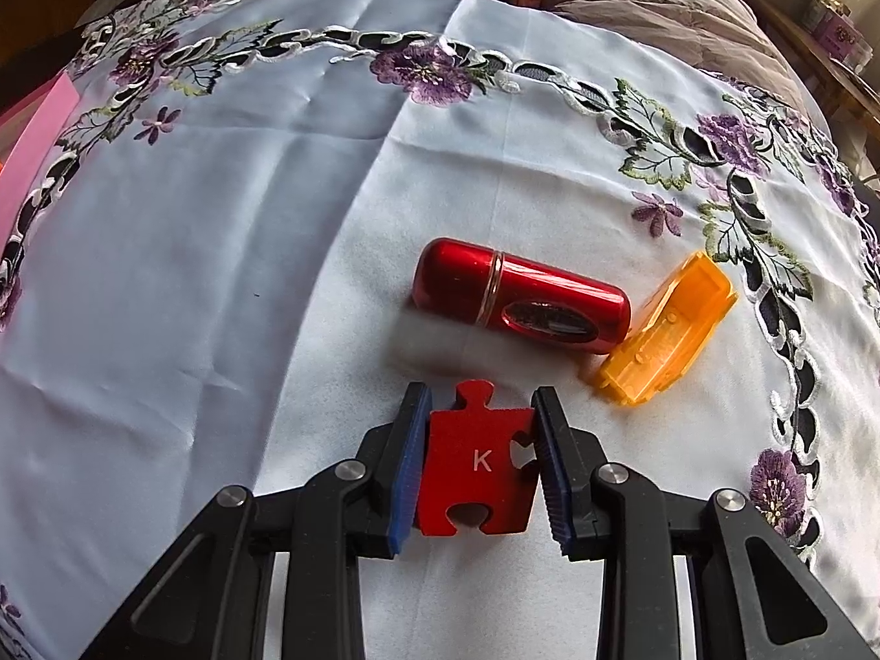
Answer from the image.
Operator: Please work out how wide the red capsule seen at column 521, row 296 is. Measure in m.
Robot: 0.023 m or so.
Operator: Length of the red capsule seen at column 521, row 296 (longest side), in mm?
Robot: 70 mm.
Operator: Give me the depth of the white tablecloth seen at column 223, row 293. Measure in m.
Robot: I'd estimate 0.121 m.
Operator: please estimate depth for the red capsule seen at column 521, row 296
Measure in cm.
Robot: The red capsule seen at column 521, row 296 sits about 11.9 cm away.
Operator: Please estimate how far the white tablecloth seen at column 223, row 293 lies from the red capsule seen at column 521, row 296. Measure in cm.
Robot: Roughly 10.4 cm.
